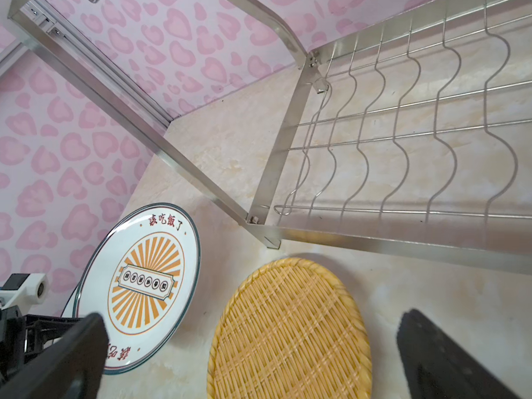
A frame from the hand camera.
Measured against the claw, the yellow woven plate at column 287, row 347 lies right.
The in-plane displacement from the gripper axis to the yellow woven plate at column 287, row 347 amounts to 3.7 cm to the right and 19.7 cm down.
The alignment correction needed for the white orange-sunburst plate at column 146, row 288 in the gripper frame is 14.1 cm to the left and 23.5 cm down.
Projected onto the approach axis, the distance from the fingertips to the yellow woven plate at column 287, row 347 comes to 12.2 cm.
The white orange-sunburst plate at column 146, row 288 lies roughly 35.3 cm from the fingertips.
